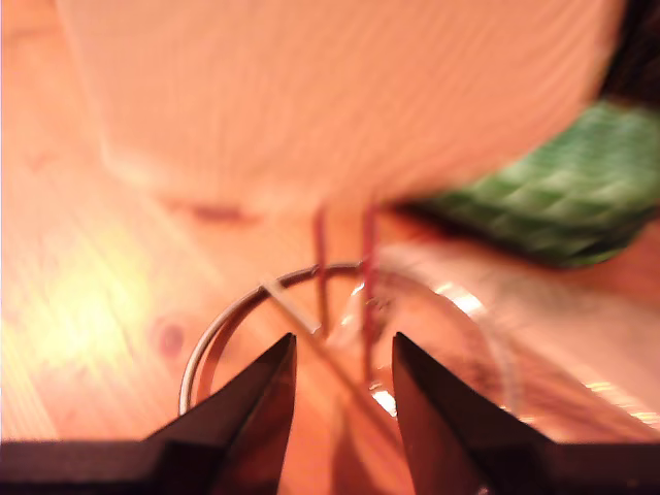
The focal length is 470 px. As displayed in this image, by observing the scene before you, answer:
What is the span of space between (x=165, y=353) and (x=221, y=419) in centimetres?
14.1

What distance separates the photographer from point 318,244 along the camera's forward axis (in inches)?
10.28

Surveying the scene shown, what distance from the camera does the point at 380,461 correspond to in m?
0.188

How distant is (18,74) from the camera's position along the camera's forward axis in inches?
14.14

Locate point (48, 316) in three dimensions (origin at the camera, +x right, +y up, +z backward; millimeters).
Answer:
(-137, -31, -222)

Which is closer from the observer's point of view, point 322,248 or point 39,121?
point 322,248

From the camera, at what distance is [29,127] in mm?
317

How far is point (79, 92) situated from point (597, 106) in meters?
0.372

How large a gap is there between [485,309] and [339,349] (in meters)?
0.078

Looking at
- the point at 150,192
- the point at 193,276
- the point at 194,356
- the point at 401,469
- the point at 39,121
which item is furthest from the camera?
the point at 39,121

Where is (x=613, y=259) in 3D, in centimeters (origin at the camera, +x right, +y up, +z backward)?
(15.6, -0.5, -26.5)

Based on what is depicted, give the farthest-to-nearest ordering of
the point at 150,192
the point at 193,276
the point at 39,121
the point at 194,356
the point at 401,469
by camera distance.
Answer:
the point at 39,121
the point at 150,192
the point at 193,276
the point at 194,356
the point at 401,469

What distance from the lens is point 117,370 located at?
0.206 m

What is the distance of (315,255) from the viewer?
0.256 meters

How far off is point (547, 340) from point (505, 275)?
4.1 cm

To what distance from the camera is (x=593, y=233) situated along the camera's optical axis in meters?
0.233

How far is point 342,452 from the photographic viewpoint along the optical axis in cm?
18.9

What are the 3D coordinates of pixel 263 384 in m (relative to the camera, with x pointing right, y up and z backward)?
(-0.015, -0.028, -0.098)

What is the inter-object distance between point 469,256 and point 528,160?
59 millimetres

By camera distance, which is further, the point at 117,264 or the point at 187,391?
the point at 117,264

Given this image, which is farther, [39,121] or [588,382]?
[39,121]

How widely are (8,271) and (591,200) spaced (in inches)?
11.39

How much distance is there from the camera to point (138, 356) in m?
0.211
